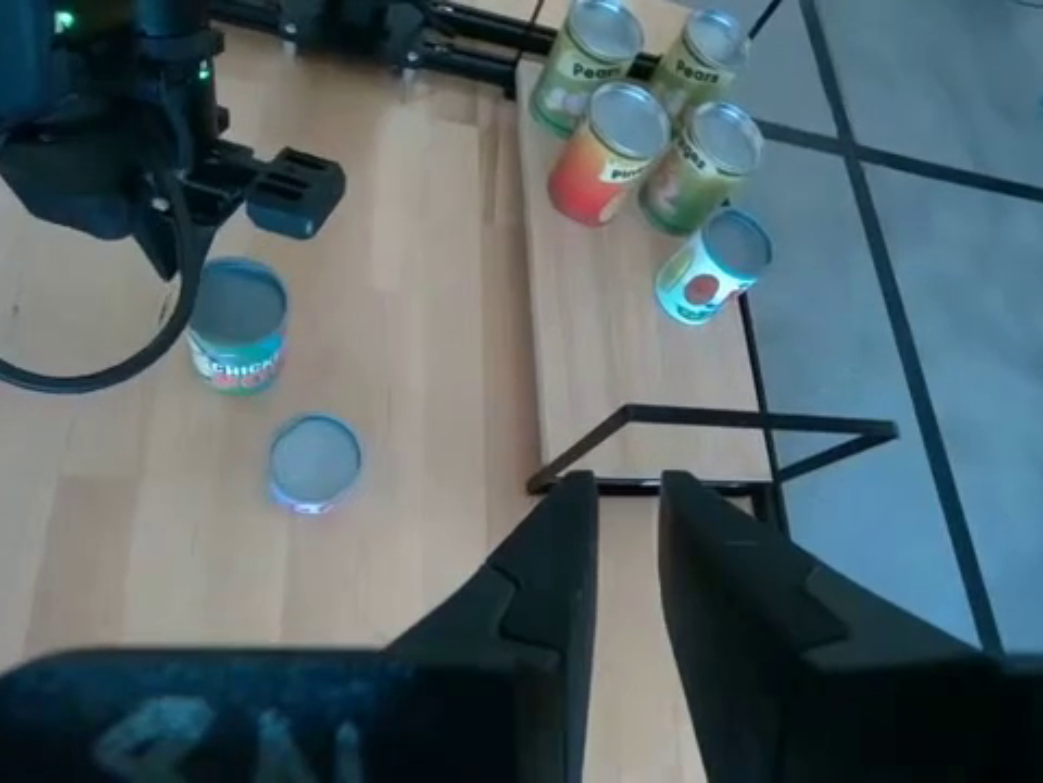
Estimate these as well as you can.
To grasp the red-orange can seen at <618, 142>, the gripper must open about 0.063 meters.
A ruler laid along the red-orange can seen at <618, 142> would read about 0.117 meters.
